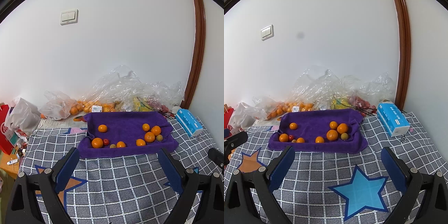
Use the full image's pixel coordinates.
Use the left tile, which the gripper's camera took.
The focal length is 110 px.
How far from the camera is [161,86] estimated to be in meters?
0.442

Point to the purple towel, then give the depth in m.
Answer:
(126, 124), 0.477 m

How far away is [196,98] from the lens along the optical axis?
0.577 m

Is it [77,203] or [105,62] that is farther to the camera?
[105,62]

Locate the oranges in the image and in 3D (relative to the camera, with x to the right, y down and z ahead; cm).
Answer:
(149, 137), at (14.2, 9.5, 37.6)

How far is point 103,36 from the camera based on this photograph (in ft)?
1.395

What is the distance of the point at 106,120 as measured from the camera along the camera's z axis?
484mm

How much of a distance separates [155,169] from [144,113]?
27.8 centimetres

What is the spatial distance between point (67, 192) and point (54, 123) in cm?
33.5

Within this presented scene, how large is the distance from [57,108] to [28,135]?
31.3 centimetres

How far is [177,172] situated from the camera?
62 millimetres

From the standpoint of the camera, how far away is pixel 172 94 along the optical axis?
567 millimetres

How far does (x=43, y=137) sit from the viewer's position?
0.376 m

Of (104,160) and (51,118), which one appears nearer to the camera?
(104,160)

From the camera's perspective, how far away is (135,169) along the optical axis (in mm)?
295

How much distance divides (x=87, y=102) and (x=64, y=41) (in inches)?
13.93

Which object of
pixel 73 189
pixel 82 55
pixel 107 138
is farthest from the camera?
pixel 82 55

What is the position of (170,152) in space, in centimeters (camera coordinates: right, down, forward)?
(22.6, 15.6, 34.6)

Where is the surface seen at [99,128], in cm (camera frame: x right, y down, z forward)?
(-5.1, 6.6, 42.2)
